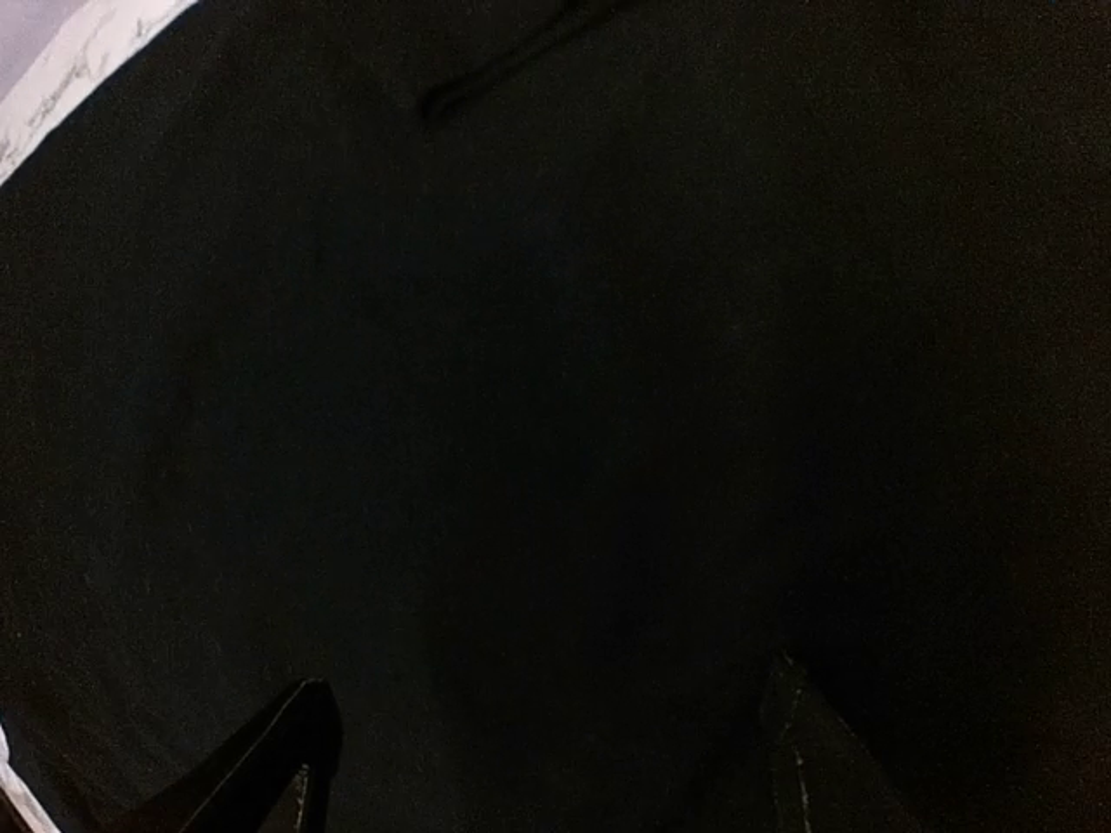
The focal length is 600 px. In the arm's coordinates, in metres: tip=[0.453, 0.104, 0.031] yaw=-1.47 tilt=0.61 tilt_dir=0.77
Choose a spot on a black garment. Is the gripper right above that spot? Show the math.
Black garment: pixel (507, 368)
Spot straight below the gripper: (584, 674)
Gap right in the image ≈ -0.015 m
Gap up in the image ≈ 0.060 m
Image right, in the arm's axes = (cos(yaw), sin(yaw)) = (cos(-1.47), sin(-1.47)) = (0.101, -0.995)
Image up, in the arm's axes = (-sin(yaw), cos(yaw)) = (0.995, 0.101)
Move = gap right · image right + gap up · image up = -0.015 · (0.101, -0.995) + 0.060 · (0.995, 0.101) = (0.058, 0.021) m
Goal = tip + move = (0.453, 0.104) + (0.058, 0.021) = (0.511, 0.125) m
Distance to move = √(0.058² + 0.021²) = 0.062 m
Lined up (within 0.02 m)? 0.062 ≥ 0.02, so no
